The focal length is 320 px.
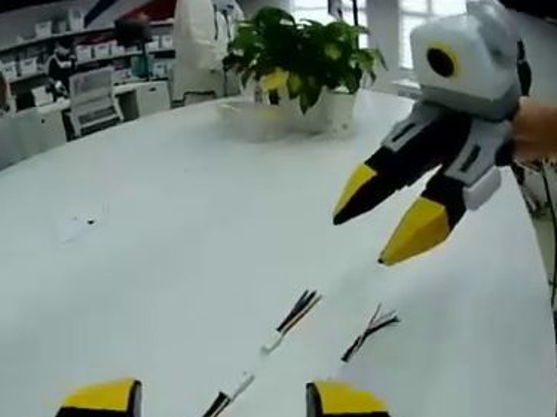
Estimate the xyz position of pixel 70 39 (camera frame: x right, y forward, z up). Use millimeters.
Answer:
(-3620, 4210, 3283)

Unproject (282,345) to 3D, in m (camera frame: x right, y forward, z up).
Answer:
(0.006, 0.235, -0.109)

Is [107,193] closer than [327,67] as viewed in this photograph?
Yes

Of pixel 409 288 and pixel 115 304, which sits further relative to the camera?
pixel 409 288

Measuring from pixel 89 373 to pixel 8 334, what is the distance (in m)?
0.116

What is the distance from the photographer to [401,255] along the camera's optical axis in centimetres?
18.1

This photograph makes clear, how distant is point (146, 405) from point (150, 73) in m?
4.884

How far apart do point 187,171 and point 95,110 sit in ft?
9.517

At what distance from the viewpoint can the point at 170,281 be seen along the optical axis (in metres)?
0.295

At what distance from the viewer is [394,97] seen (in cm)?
170.8

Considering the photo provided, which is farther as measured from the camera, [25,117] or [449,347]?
[25,117]

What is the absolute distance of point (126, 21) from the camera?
12.337 ft

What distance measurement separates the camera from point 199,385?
0.196 meters

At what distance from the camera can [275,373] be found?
0.689ft

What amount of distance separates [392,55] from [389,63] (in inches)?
6.53

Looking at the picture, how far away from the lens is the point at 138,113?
320.4cm

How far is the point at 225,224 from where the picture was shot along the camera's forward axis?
39.5cm
